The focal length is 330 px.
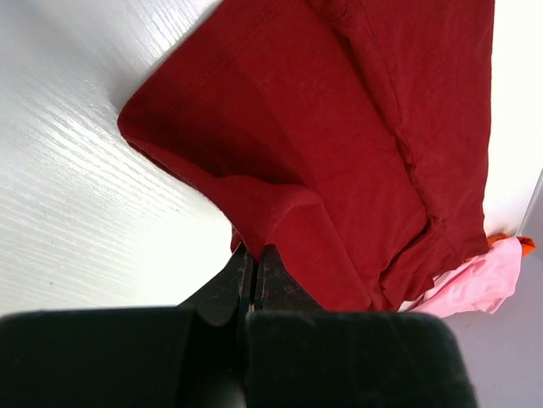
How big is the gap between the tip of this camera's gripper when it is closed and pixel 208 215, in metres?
0.11

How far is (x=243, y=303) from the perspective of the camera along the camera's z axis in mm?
80

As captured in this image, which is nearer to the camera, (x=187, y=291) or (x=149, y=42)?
(x=149, y=42)

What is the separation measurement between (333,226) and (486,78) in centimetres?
19.2

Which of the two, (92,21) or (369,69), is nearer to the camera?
(92,21)

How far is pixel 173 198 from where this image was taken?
0.723 ft

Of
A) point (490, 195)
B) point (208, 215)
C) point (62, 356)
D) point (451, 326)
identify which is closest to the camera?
point (62, 356)

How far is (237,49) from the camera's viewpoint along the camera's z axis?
179 mm

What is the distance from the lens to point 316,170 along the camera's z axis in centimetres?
27.5

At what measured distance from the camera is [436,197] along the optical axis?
0.39m

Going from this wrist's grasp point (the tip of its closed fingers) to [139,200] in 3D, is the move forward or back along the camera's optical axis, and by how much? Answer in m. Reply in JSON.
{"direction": "forward", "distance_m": 0.059}

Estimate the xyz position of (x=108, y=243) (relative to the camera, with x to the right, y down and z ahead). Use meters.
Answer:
(-0.109, 0.023, 0.216)

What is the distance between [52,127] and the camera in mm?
158

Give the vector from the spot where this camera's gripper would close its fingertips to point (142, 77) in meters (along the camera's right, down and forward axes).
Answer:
(-0.060, -0.081, 0.014)

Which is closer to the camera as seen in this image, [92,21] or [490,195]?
[92,21]

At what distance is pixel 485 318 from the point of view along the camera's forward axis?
0.84 m

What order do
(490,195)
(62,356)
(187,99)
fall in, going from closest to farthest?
(62,356), (187,99), (490,195)

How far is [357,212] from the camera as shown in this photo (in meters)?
0.35

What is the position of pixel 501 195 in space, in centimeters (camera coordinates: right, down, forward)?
(38.5, -2.2, 55.8)

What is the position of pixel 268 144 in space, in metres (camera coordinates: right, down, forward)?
(-0.004, -0.045, 0.232)

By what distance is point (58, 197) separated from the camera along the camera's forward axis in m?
0.18

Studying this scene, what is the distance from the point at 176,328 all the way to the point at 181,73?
16.4 cm

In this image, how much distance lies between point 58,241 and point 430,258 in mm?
505

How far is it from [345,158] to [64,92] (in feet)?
0.68

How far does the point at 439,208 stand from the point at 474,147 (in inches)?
3.30

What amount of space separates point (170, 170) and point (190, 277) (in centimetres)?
11.2

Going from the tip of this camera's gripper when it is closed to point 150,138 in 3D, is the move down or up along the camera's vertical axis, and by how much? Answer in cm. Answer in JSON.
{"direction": "up", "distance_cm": 5.6}
